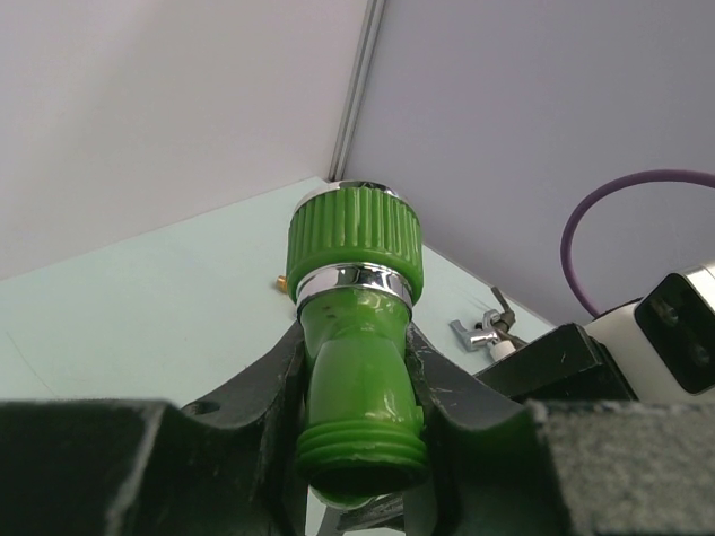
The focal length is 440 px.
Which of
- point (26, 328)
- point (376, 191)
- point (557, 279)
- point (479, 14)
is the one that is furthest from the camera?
point (557, 279)

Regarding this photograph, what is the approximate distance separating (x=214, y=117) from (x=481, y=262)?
596 millimetres

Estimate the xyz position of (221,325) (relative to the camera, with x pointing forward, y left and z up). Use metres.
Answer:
(0.632, 0.194, -0.083)

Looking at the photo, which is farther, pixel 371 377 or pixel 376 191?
pixel 376 191

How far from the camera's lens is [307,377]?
10.1 centimetres

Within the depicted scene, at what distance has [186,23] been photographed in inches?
23.60

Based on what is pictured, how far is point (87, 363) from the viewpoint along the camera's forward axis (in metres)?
0.533

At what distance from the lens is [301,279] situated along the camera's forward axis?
113 mm

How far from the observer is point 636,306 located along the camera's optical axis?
0.182 meters

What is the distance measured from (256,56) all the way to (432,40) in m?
0.340

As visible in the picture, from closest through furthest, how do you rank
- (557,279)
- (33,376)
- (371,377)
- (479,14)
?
(371,377) < (33,376) < (479,14) < (557,279)

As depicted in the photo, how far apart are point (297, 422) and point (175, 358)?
1.758 ft

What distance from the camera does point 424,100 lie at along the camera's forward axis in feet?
2.926

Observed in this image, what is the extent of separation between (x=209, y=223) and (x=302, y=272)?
741mm

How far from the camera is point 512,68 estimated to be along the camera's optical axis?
0.770 m

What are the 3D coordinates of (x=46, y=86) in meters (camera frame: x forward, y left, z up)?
(0.514, 0.363, 0.212)

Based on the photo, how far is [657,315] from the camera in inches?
6.78

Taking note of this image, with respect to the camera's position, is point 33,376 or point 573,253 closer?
point 33,376

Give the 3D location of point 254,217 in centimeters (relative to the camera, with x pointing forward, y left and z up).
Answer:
(85.4, 19.8, 9.8)

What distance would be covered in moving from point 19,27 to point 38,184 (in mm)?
185

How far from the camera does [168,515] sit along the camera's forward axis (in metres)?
0.040

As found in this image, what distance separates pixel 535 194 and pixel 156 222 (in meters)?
0.683

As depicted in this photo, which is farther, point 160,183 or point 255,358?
point 160,183
